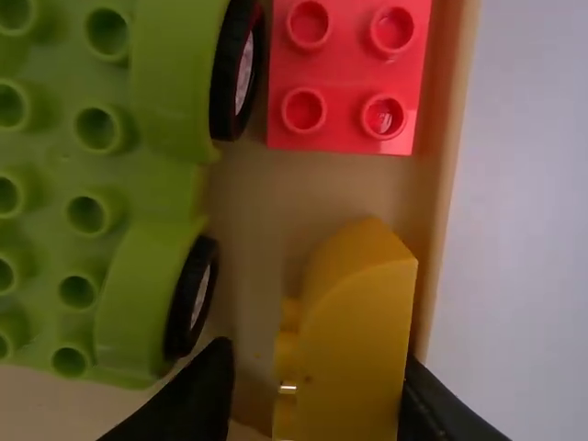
Camera distance of the spot at (24, 345)? In meters, please.
Answer:
0.07 m
Which is the far one, the spot at (125, 170) or the spot at (497, 137)?
Answer:
The spot at (497, 137)
I want to know how far the spot at (90, 310) is from the spot at (497, 137). In meters, please.
Answer:
0.10 m
